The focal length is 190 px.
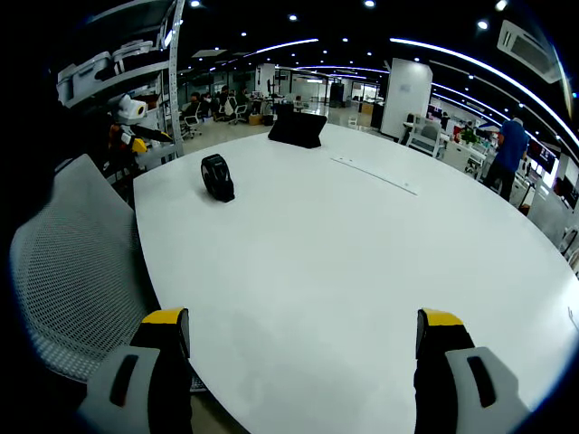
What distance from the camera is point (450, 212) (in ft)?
1.314

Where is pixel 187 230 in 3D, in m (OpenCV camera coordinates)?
(-0.203, 0.014, 0.315)

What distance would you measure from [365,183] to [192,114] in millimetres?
4706

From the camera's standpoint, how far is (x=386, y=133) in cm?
489.4

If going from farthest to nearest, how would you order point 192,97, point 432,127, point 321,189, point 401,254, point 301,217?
1. point 192,97
2. point 432,127
3. point 321,189
4. point 301,217
5. point 401,254

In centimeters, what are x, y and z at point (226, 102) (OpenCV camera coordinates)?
(-193.0, -327.9, 425.3)

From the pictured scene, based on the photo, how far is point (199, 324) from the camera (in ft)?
0.616

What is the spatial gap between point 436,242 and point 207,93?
6.541 m

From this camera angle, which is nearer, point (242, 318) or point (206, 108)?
point (242, 318)

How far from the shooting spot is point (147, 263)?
0.807 ft

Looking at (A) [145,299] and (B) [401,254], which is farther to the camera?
(B) [401,254]

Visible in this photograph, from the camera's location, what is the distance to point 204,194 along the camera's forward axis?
1.346 ft

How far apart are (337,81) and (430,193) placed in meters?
6.586

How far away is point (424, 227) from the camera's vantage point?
345 millimetres

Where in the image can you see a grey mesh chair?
(64, 271)

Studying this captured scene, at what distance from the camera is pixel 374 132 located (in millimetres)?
4837

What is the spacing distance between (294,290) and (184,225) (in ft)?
0.804

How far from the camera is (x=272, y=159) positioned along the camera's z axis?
1.898ft
